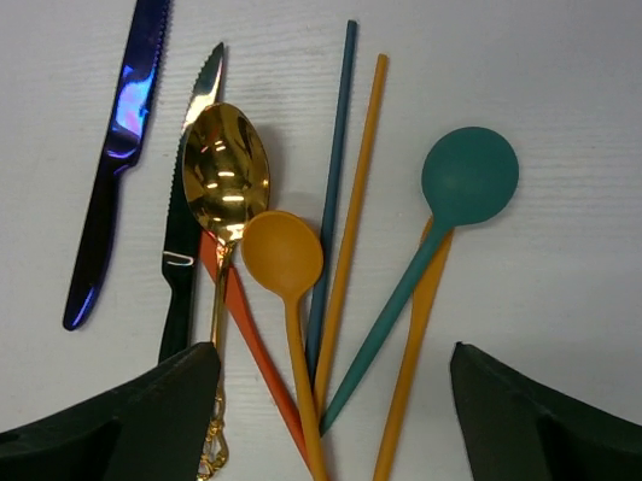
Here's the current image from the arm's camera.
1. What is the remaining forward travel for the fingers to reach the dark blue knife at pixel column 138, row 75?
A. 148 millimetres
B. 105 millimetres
A
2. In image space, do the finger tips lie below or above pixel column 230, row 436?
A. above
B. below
A
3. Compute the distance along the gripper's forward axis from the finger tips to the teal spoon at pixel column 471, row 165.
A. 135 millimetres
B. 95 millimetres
B
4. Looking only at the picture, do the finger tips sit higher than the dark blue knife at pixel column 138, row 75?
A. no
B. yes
A
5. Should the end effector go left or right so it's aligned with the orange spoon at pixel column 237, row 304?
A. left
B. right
A
